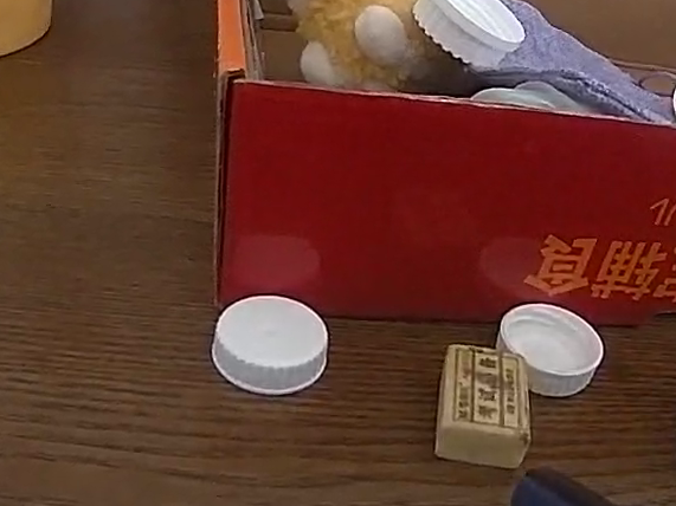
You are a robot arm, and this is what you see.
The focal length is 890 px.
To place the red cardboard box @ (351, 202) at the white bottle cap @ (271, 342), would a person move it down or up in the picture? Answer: down
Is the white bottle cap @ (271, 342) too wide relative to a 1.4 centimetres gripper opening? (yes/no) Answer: yes
